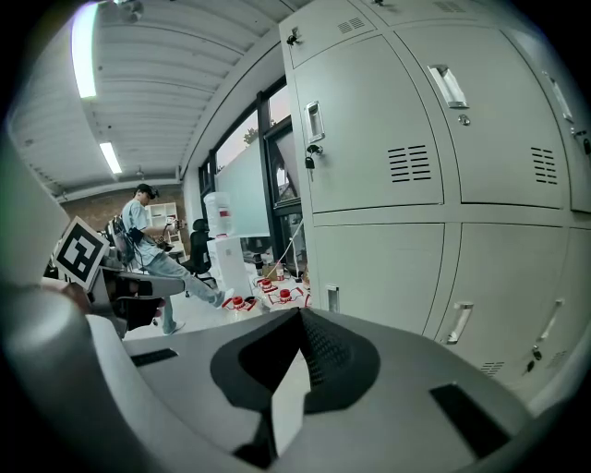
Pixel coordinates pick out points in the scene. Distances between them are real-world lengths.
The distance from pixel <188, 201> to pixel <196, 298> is 2.53 m.
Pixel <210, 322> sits 1.34 m from the camera.
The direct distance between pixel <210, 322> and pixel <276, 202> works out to 1.59 m.
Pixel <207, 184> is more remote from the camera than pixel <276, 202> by 1.38 m.
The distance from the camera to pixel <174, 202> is 3.12 m.
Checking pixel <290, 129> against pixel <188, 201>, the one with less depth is pixel <290, 129>.
